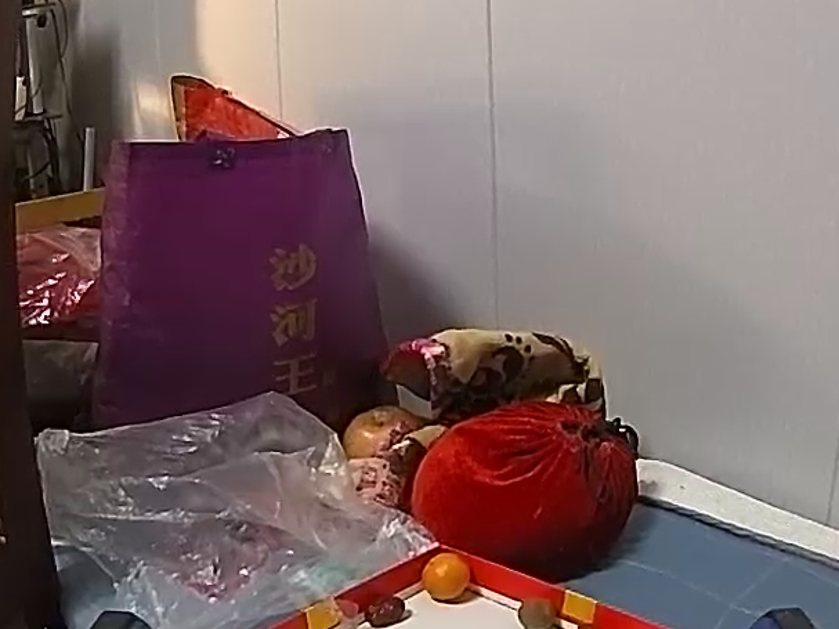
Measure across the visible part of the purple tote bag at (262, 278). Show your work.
True span ~ 25.1 cm
Edge pixels: (102, 277), (373, 279)
Span in pixels = sqrt((373 - 102)**2 + (279 - 277)**2) = 271 px
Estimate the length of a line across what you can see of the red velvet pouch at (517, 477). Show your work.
True span ~ 16.5 cm
Edge pixels: (430, 448), (628, 514)
Span in pixels = sqrt((628 - 430)**2 + (514 - 448)**2) = 209 px
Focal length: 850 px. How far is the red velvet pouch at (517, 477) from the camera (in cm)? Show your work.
Distance from the camera = focal length * true span / span in pixels = 850 * 16.5 / 209 = 67.1 cm
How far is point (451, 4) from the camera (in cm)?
82.8
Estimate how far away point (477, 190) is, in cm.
87.4
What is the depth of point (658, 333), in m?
0.754
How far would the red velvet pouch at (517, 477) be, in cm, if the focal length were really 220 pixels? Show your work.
Distance from the camera = focal length * true span / span in pixels = 220 * 16.5 / 209 = 17.4 cm
